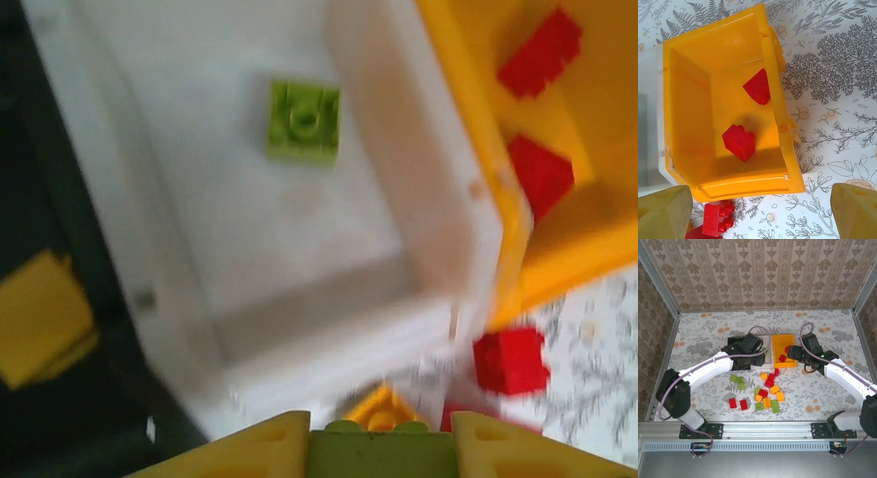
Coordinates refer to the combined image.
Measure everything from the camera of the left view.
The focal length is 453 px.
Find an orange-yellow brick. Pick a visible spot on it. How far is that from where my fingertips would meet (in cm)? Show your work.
Where the fingertips would meet: pixel (380, 433), depth ~ 9.4 cm
Orange-yellow brick: pixel (42, 319), depth ~ 16.4 cm
Forward = object depth - fingertip depth = 16.4 - 9.4 = 7.0 cm
Right of the fingertips ~ -12.3 cm
Down from the fingertips ~ -1.5 cm
Total distance = sqrt(forward**2 + right**2 + down**2) = sqrt(7.0**2 + (-12.3)**2 + (-1.5)**2) = 14.2 cm
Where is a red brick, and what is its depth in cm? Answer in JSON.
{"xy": [509, 360], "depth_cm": 20.2}
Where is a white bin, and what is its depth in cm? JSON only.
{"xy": [386, 139], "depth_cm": 20.1}
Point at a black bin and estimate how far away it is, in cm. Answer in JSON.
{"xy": [80, 452], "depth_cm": 15.2}
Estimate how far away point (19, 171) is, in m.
0.195
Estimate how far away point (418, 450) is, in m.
0.083
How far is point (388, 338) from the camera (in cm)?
18.1
